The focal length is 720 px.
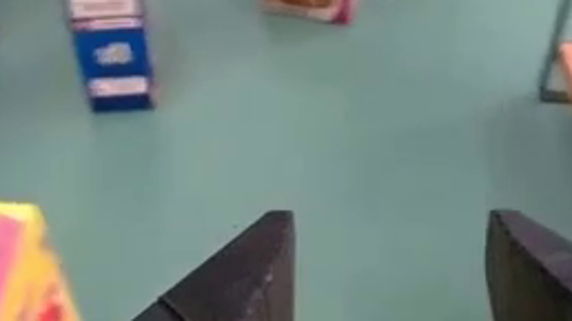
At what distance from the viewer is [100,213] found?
0.410 m

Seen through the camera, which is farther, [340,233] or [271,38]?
[271,38]

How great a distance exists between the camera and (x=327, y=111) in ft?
1.543

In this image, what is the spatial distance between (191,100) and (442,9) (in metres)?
0.217

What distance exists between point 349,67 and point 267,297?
17.06 inches

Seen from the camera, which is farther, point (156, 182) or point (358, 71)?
point (358, 71)

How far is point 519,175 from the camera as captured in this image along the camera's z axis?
0.426m

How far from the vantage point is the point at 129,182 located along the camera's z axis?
1.400ft

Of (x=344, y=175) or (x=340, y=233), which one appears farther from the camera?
(x=344, y=175)

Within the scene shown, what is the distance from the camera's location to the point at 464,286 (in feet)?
1.213

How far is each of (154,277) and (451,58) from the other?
266mm

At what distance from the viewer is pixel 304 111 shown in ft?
1.543

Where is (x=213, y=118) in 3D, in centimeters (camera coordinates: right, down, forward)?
(-4.5, -2.7, 46.7)

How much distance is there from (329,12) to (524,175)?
199 mm

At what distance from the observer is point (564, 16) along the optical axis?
43.2cm

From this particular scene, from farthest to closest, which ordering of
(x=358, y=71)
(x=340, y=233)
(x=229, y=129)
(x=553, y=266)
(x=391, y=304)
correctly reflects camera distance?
(x=358, y=71) → (x=229, y=129) → (x=340, y=233) → (x=391, y=304) → (x=553, y=266)

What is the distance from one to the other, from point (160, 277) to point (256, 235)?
29.1 cm

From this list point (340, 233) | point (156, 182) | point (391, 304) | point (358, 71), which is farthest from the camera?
point (358, 71)

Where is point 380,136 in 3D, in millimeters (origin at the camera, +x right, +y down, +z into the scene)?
(60, -16, 454)

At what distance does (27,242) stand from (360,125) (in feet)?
0.850

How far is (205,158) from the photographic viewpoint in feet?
1.444

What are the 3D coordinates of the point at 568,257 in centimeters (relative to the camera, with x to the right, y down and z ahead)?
(3.4, 1.2, 8.5)

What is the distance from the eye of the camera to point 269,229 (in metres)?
0.099
